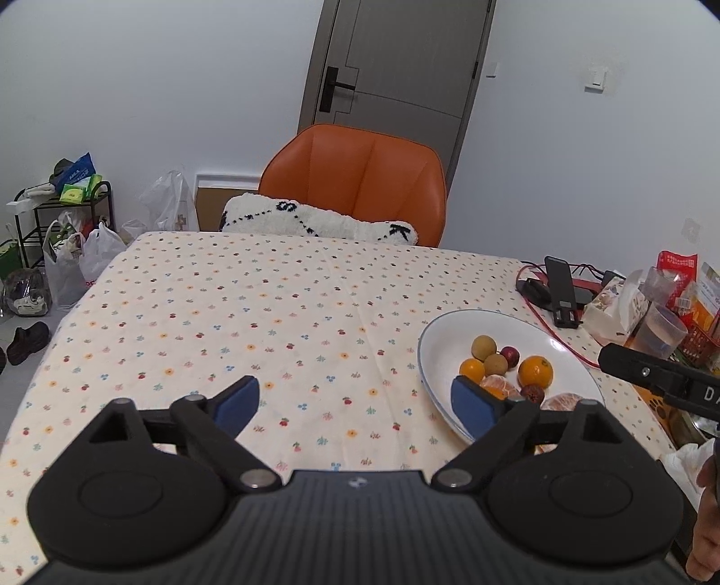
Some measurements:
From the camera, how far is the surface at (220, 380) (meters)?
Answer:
about 0.258 metres
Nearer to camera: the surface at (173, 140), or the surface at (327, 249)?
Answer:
the surface at (327, 249)
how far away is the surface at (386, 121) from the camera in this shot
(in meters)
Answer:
about 1.546 metres
